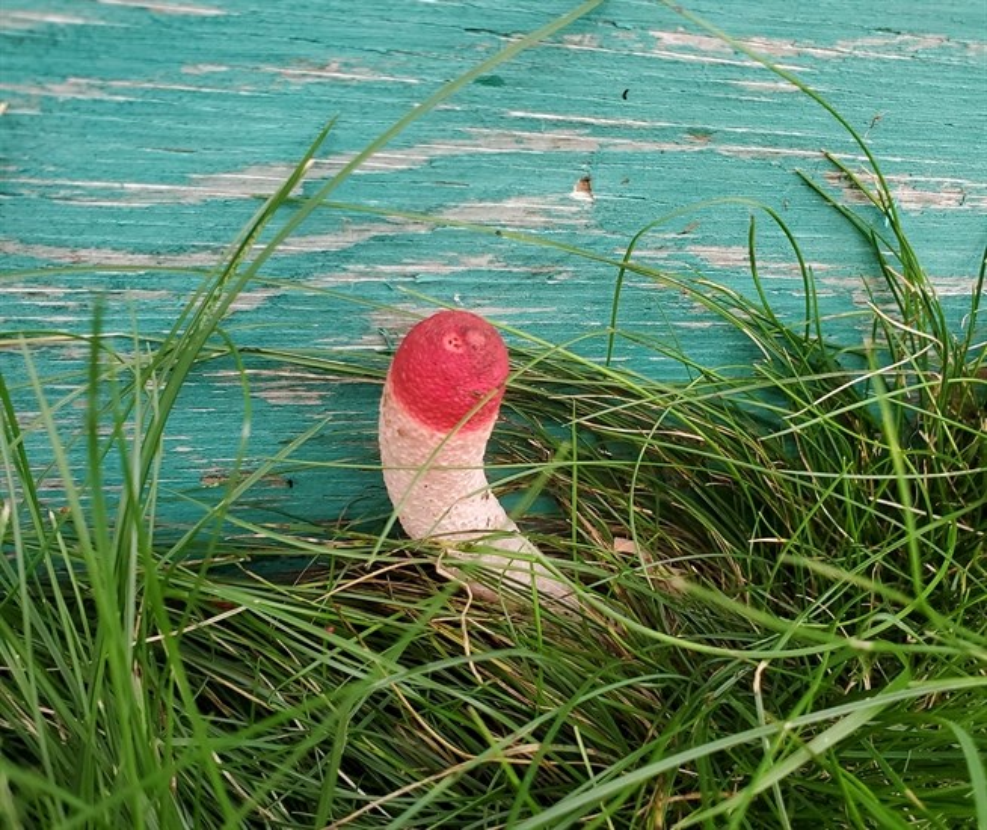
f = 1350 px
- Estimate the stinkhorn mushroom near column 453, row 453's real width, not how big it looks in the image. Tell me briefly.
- The real-world width of the stinkhorn mushroom near column 453, row 453 is close to 0.9 inches.
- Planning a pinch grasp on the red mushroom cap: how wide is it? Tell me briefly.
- Measured across, the red mushroom cap comes to 1.0 inches.
